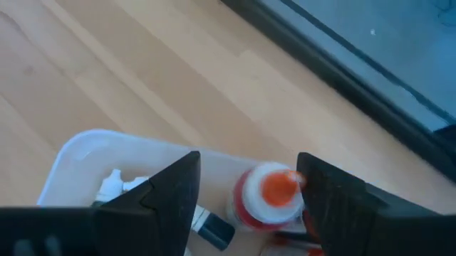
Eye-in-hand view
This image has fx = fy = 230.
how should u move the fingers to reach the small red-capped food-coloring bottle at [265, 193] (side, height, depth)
0.2 inches right, 0.3 inches down, 0.5 inches back
